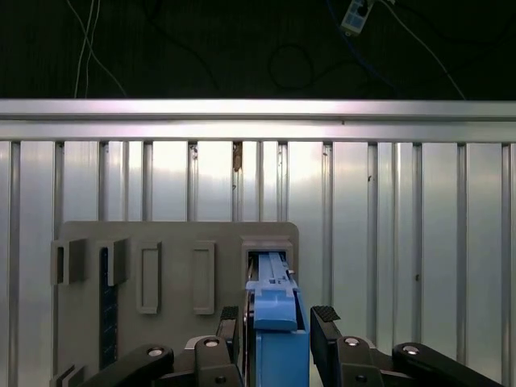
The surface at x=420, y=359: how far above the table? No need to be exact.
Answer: 0.18 m
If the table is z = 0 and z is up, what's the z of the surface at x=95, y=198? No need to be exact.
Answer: 0.00 m
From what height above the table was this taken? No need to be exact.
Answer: 0.28 m
